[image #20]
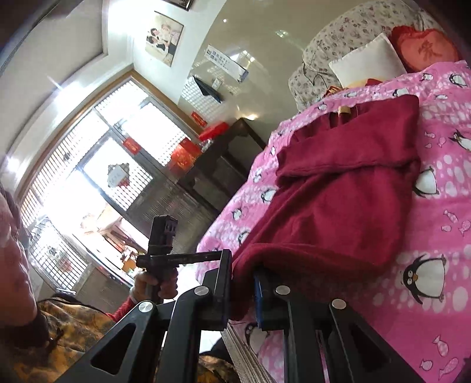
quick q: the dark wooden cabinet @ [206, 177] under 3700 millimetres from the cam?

Yes

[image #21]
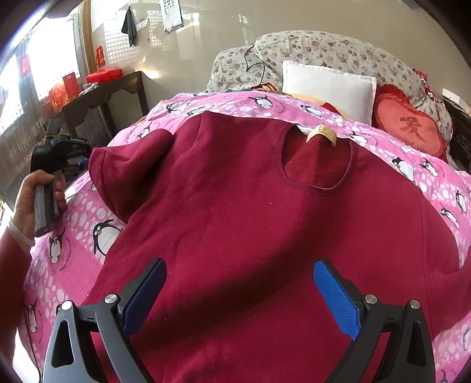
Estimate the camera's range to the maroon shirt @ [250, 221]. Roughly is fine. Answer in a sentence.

The maroon shirt @ [250, 221] sits about 153 millimetres away.

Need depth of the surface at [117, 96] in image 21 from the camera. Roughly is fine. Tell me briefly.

1384 millimetres or so.

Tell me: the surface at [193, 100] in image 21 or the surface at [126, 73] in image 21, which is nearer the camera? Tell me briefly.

The surface at [193, 100] in image 21.

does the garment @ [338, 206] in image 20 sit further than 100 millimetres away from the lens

Yes

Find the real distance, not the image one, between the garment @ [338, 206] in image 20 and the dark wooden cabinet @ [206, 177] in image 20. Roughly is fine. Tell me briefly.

Roughly 1585 millimetres in a straight line.

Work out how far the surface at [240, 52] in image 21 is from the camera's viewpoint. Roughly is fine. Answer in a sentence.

The camera is 644 millimetres from the surface at [240, 52] in image 21.

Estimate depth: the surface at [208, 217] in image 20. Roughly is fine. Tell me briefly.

Roughly 2605 millimetres from the viewpoint.

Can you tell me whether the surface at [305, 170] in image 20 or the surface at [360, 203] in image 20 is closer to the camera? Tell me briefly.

The surface at [360, 203] in image 20, I think.

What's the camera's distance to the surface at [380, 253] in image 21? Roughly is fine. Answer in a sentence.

The depth is 113 millimetres.

